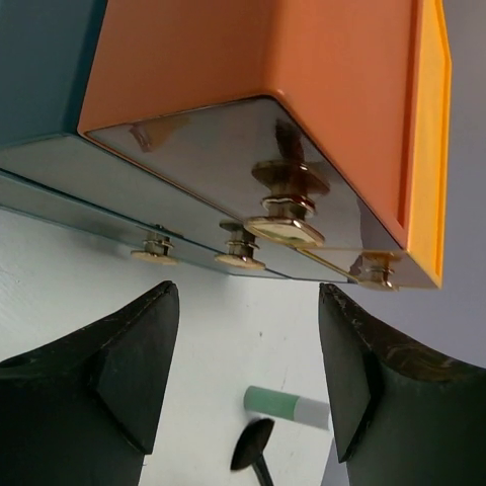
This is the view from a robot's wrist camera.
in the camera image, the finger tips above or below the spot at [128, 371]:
above
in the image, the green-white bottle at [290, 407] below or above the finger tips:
below
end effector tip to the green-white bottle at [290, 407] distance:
38 centimetres
